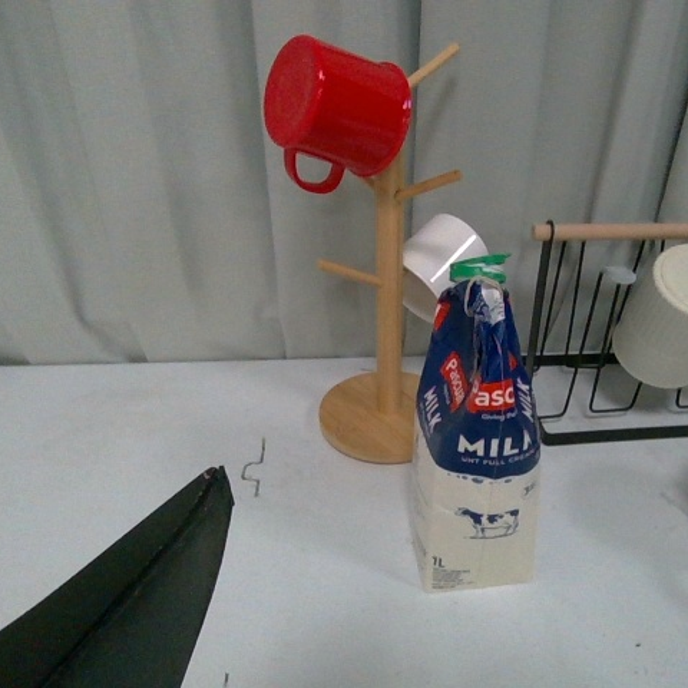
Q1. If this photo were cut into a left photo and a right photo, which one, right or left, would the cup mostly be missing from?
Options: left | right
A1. left

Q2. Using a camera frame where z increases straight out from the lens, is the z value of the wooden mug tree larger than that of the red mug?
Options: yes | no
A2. yes

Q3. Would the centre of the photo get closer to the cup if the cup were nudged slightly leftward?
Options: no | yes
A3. yes

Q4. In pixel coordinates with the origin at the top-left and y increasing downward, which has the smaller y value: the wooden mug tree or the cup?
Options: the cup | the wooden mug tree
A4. the cup

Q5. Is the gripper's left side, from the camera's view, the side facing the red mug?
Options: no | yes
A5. yes

